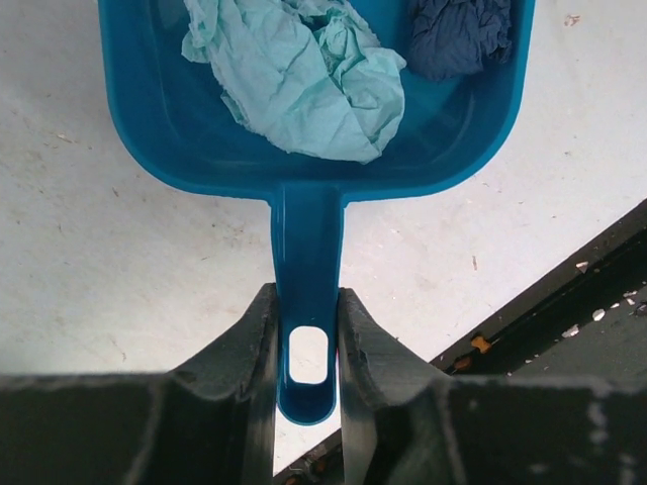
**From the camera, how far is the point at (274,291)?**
About 13.2 cm.

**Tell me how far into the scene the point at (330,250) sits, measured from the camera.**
About 13.1 cm.

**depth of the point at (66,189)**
About 18.6 cm.

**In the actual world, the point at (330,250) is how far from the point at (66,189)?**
About 12.9 cm.

